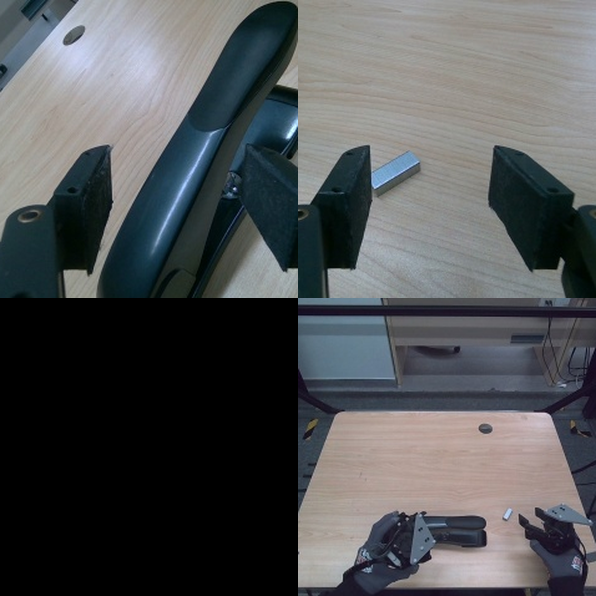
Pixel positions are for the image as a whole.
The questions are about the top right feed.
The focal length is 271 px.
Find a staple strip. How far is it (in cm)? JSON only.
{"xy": [394, 171], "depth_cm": 17.4}
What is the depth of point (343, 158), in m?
0.093
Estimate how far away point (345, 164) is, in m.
0.089
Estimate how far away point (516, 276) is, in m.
0.138
